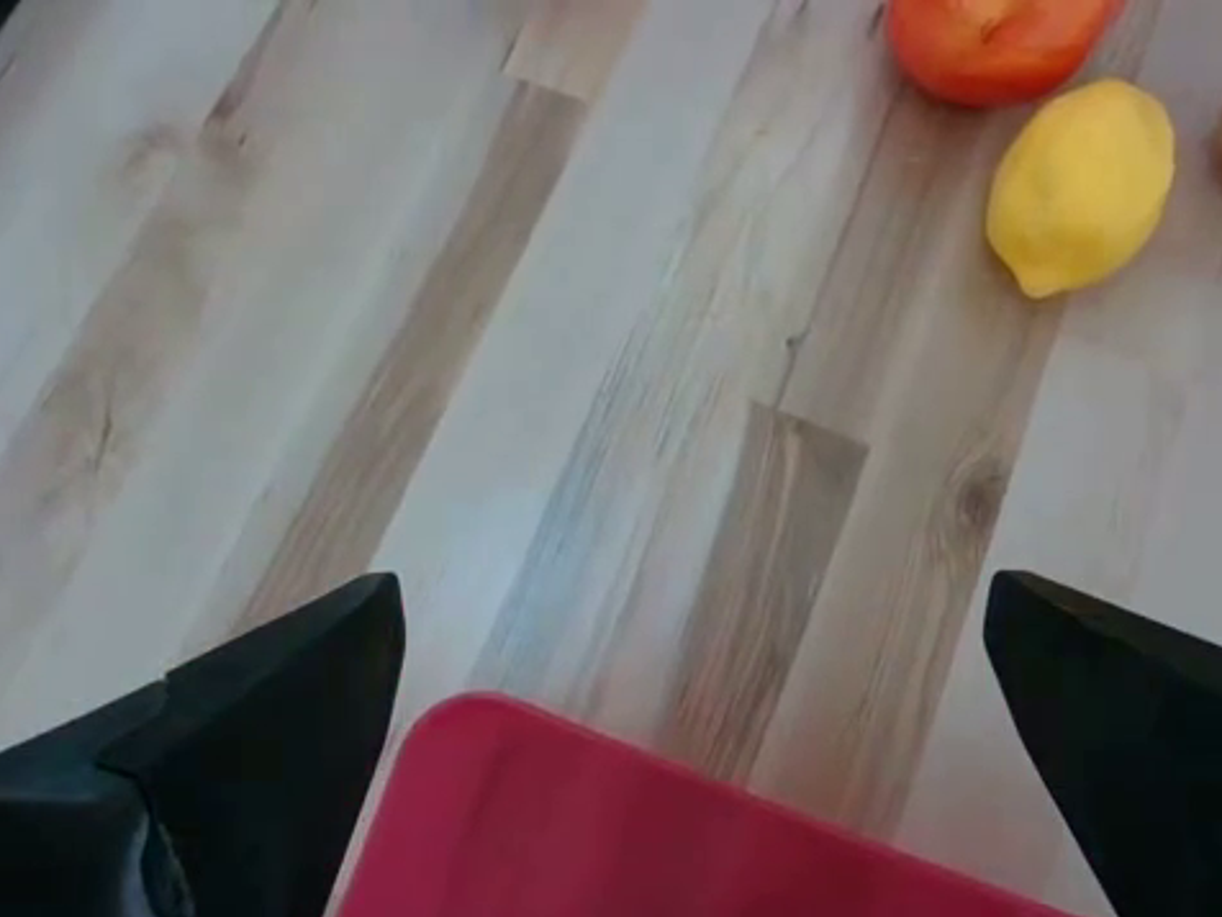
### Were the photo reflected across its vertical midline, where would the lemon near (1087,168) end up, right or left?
left

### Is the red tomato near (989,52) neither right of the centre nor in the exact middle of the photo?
no

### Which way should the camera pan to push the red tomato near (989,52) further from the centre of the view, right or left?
left

